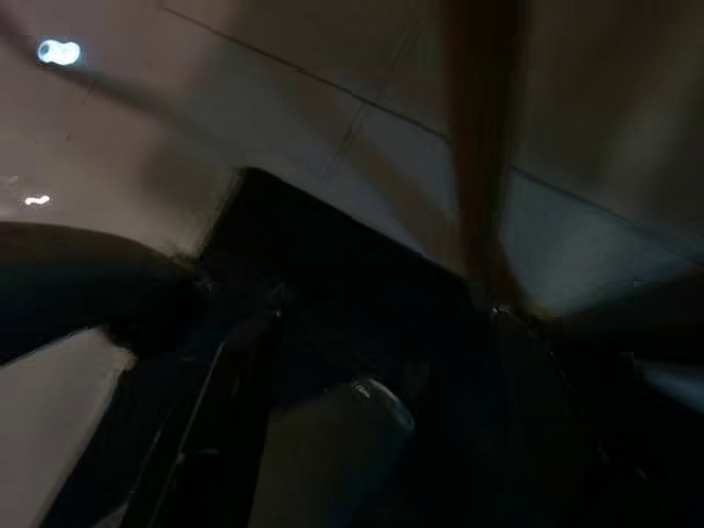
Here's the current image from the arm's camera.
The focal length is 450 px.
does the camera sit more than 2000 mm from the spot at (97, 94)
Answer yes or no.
no
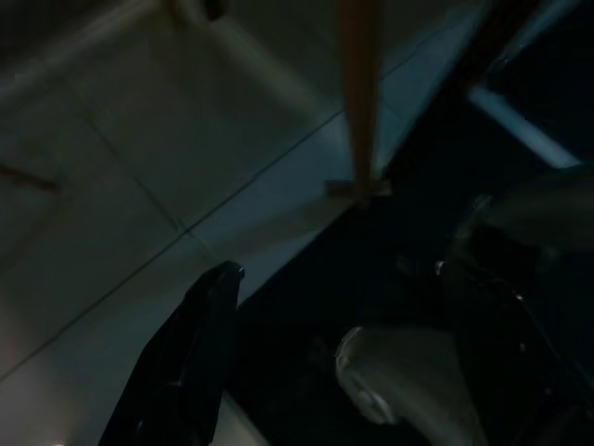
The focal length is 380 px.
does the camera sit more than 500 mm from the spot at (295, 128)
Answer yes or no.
yes
